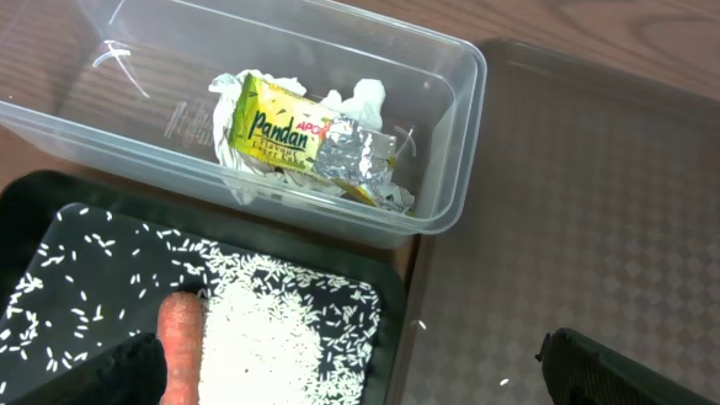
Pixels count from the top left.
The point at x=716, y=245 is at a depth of 13.3 inches.
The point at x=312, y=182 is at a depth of 11.2 inches.
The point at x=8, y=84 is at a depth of 10.6 inches.
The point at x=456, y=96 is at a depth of 11.0 inches.
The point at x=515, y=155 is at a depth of 13.7 inches.
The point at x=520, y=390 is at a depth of 11.1 inches.
